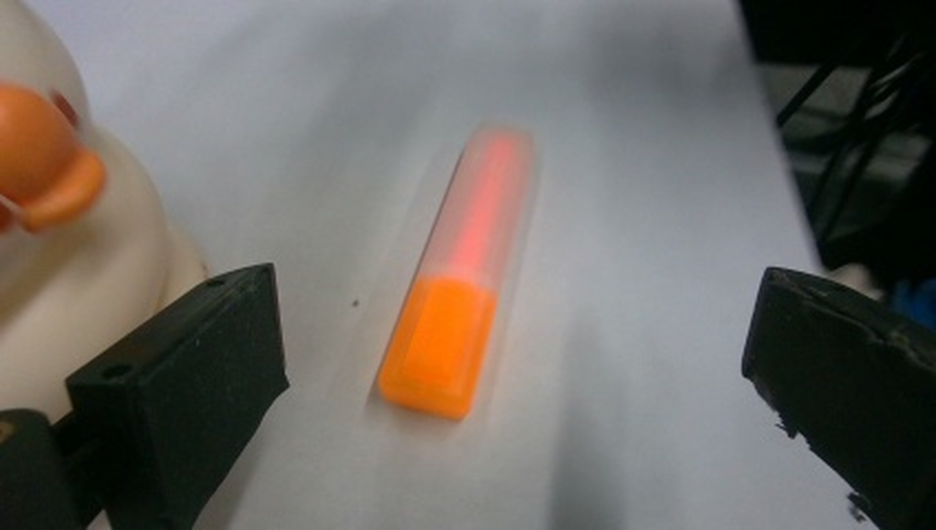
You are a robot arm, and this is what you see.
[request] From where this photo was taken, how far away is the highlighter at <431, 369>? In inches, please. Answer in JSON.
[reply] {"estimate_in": 5.1}
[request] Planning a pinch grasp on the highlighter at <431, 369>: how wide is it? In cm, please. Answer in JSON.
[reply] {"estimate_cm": 2.6}
